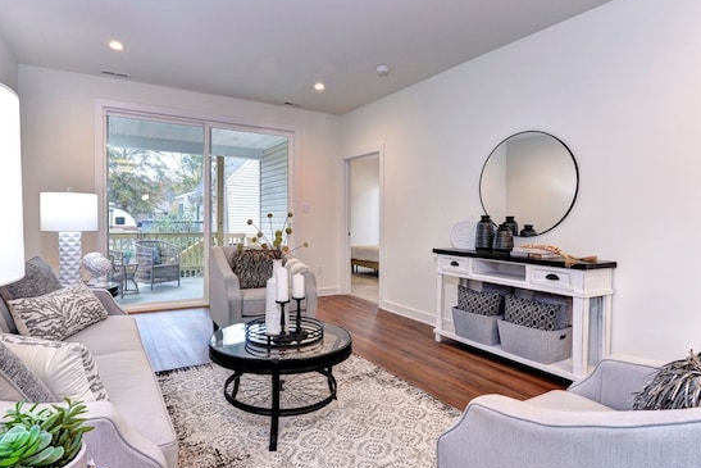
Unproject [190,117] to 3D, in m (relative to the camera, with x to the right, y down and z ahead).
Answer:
(-1.97, -1.42, 4.83)

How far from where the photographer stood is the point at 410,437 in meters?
1.98

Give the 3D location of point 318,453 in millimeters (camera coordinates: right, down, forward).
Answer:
(-153, 1032, 1837)

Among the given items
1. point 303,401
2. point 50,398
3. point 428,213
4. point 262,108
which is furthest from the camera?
point 262,108

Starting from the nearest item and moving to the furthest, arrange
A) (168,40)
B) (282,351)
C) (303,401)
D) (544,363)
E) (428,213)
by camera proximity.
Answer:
(282,351) → (303,401) → (544,363) → (168,40) → (428,213)

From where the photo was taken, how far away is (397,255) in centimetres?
480

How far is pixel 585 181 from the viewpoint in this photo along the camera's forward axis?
3.02 meters

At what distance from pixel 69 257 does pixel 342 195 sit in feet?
11.7

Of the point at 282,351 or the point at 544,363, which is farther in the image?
the point at 544,363

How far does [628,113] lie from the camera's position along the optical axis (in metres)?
2.78

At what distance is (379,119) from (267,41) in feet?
6.54

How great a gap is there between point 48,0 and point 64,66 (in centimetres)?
139

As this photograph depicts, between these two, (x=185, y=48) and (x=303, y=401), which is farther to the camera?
(x=185, y=48)

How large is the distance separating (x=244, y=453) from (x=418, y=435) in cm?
86

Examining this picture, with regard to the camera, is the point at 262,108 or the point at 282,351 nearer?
the point at 282,351

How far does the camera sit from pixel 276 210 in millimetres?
5521

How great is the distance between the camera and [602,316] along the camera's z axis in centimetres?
281

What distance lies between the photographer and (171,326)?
3.97m

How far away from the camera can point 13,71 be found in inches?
146

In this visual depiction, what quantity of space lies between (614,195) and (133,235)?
4777 mm

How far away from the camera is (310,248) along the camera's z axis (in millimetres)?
5681

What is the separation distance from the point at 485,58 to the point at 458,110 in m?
0.51

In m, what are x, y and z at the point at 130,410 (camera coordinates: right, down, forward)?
(-0.76, 0.61, 1.32)
